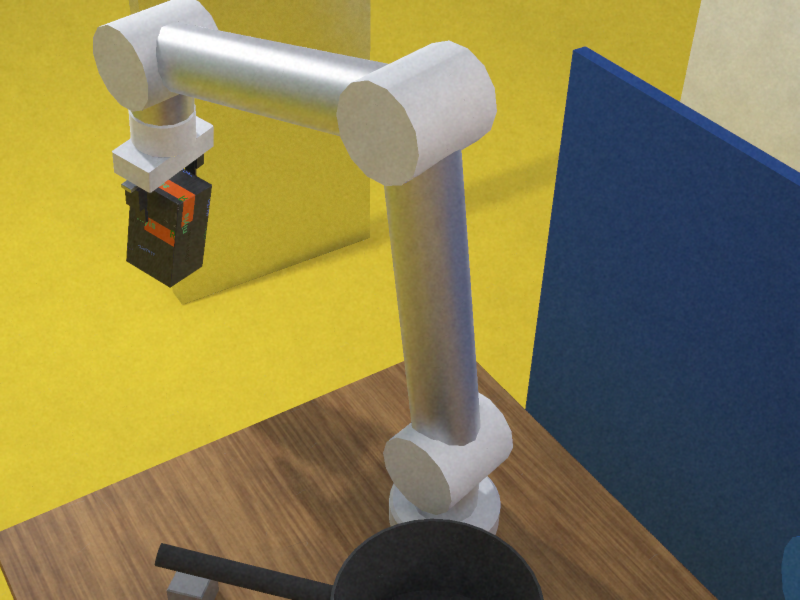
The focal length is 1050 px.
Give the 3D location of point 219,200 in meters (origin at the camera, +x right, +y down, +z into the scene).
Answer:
(-0.454, -0.250, 2.651)

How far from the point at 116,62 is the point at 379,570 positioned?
1.954ft

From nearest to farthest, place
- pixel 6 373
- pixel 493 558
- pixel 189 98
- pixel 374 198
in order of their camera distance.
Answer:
pixel 493 558 → pixel 189 98 → pixel 6 373 → pixel 374 198

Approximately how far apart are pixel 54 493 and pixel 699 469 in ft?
4.867

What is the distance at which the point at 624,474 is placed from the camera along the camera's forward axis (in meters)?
1.482

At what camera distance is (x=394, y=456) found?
1.109 meters

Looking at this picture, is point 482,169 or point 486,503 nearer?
point 486,503

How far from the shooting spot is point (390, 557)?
107.0 centimetres

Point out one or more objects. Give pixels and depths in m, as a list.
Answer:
- box [171,229]: 1.279 m

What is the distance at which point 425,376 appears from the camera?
3.382 feet

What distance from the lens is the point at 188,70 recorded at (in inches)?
41.58

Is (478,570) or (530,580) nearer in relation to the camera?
(530,580)

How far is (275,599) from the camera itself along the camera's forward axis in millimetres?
1112

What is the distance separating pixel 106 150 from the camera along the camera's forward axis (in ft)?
11.045

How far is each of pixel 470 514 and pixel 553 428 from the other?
1.561 feet

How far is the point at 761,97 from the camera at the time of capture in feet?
8.959

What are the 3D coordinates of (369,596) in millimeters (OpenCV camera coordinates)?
(-31, 305, 1085)

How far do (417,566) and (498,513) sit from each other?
0.123 meters
